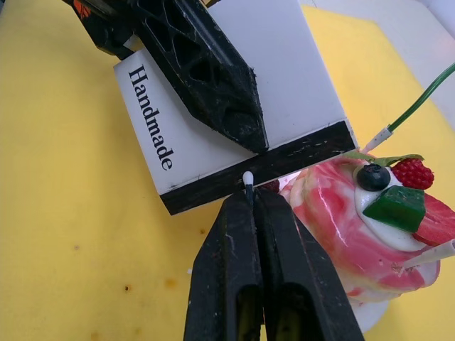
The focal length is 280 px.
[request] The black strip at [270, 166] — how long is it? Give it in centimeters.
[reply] 8.5 cm
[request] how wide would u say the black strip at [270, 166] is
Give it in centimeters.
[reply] 1.1 cm
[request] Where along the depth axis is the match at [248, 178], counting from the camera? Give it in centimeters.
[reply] 11.2 cm
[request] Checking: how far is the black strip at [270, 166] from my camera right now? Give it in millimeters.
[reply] 115 mm
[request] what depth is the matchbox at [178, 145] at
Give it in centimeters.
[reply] 12.2 cm
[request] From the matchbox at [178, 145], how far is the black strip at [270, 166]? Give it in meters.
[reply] 0.041 m
